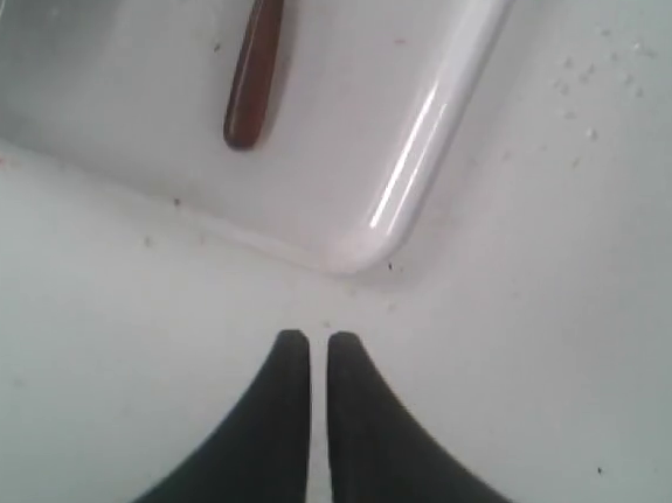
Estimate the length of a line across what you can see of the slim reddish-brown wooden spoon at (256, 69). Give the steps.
Real size ≈ 1.5 cm
Edges: (238, 66), (272, 73)
Size in the image = √((272 − 238)² + (73 − 66)²) = 35 px
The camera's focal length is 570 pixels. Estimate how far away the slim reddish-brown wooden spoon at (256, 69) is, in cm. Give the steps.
Distance from the camera = focal length × real size / size in the image = 570 × 1.5 / 35 = 24.4 cm
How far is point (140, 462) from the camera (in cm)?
26.9
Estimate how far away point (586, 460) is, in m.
0.303
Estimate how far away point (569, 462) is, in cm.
30.1
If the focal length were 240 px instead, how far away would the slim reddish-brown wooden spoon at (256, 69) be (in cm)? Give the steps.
Distance from the camera = focal length × real size / size in the image = 240 × 1.5 / 35 = 10.3 cm
